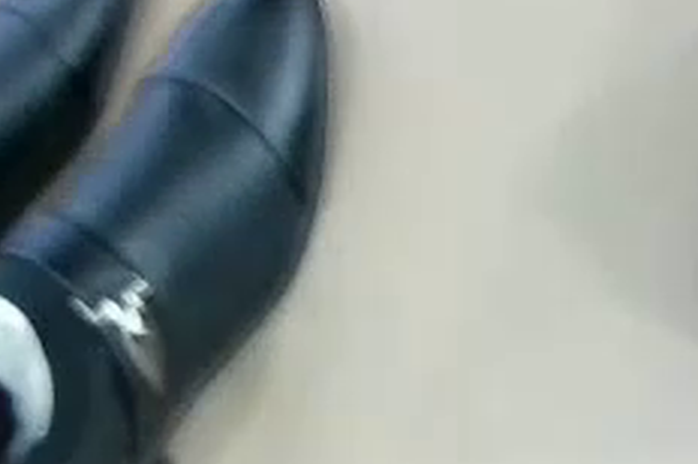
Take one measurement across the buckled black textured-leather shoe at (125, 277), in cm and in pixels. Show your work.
Real size ≈ 9.2 cm
Edges: (31, 220), (237, 345)
Size in pixels = sqrt((237 - 31)^2 + (345 - 220)^2) = 241 px
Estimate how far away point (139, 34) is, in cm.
47.7
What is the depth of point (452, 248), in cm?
40.9
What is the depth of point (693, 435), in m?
0.368
